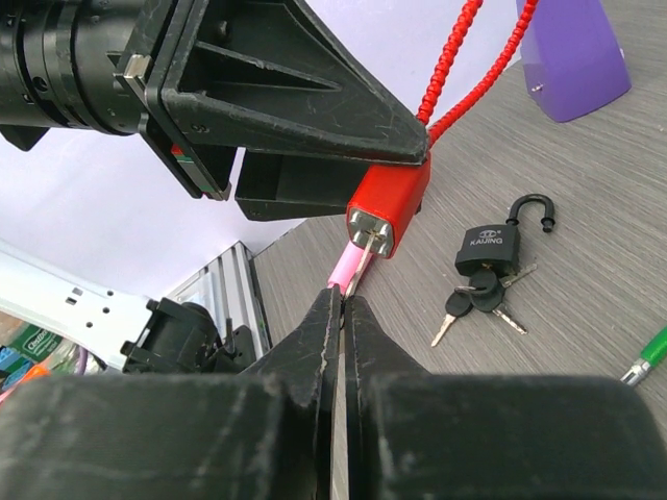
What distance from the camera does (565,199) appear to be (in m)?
0.44

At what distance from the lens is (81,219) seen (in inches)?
27.25

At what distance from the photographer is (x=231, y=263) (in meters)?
0.74

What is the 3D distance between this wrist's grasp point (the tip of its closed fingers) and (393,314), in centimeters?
33.8

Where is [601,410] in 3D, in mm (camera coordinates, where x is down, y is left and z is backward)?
(12, -20, -32)

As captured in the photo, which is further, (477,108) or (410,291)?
(477,108)

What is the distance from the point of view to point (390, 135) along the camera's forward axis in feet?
0.47

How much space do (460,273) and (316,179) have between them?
29.3 cm

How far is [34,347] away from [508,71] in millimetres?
856

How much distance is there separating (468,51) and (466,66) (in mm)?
22

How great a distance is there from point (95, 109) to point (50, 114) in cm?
2.4

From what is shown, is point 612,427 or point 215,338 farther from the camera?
point 215,338

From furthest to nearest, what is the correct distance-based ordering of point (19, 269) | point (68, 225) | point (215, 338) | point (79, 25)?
point (68, 225), point (215, 338), point (19, 269), point (79, 25)

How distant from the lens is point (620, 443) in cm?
3.0

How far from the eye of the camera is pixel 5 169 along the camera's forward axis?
0.63 metres

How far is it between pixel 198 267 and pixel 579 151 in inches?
23.93

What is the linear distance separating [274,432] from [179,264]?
30.85 inches

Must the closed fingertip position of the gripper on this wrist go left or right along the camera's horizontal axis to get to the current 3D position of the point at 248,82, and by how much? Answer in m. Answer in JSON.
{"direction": "left", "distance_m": 0.032}

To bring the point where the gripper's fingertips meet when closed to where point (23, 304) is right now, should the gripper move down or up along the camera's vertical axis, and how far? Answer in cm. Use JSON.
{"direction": "down", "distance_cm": 3.0}

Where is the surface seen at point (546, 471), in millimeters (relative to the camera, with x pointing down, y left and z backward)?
(15, -14, -30)

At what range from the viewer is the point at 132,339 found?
16.59 inches

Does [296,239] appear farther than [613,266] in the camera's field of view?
Yes

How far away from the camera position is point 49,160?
2.089ft

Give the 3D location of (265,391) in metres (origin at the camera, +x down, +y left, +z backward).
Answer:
(0.012, 0.006, -0.039)

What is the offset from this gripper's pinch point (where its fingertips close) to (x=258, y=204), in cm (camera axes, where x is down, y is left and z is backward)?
(-3.7, 3.5, -4.5)

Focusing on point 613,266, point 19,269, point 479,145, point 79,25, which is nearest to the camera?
point 79,25

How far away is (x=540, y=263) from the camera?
41.2 centimetres
